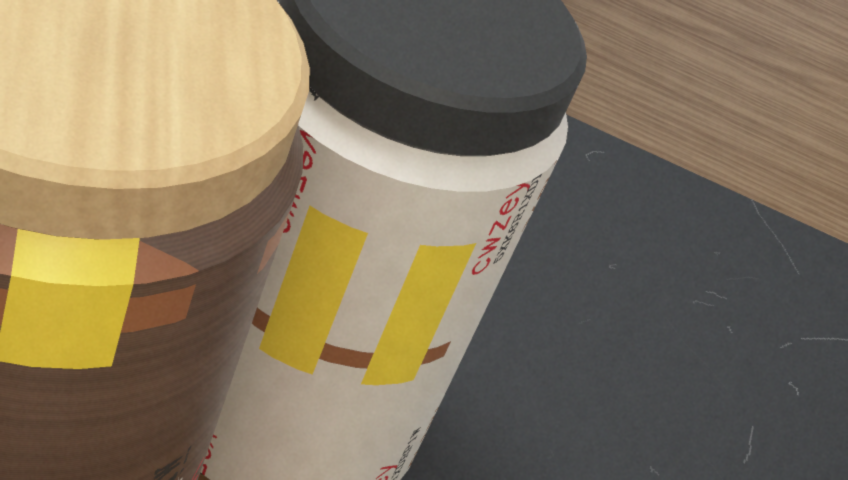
Please tell me the depth of point (751, 125) as seen from the camera. (in mm) A rough figure will do. Reply in plain English. It's 1746 millimeters away.
Does the camera see point (604, 234) from a shorter distance than point (303, 125)? Write 1 for yes and 0 for no. 0
Is point (759, 307) farther from the camera than point (821, 166)? Write 1 for yes and 0 for no. 0
How far is point (666, 335) from me, looking through this camera, in mm? A rough figure will do. Reply in plain English. Depth: 468 millimeters.
